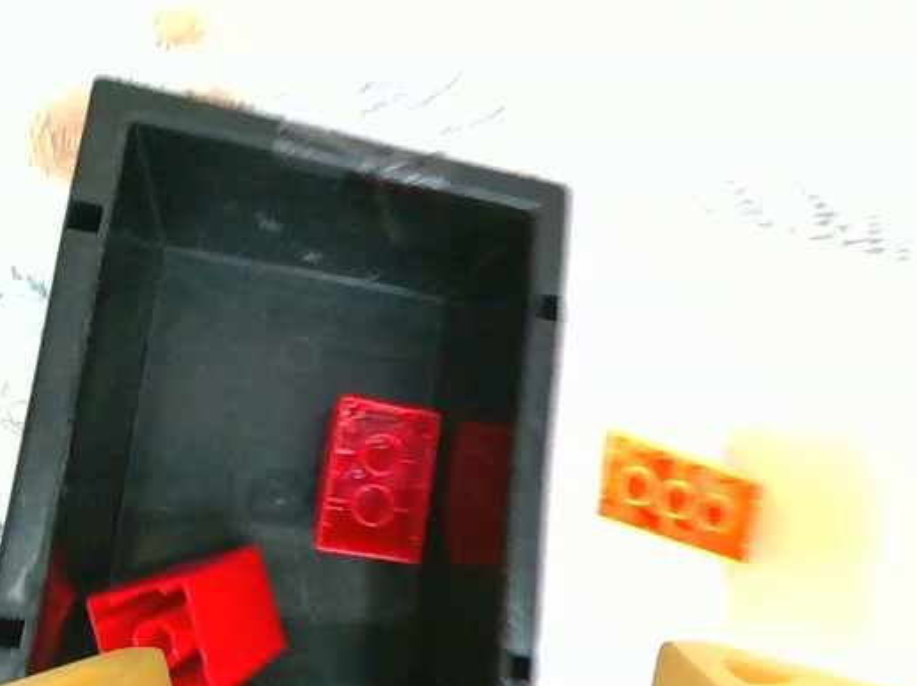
Relative to the orange brick seen at (680,498), the black bin seen at (57,405) is on the left in the image.
the depth move for the black bin seen at (57,405) to reach the orange brick seen at (680,498), relative to the camera, is farther
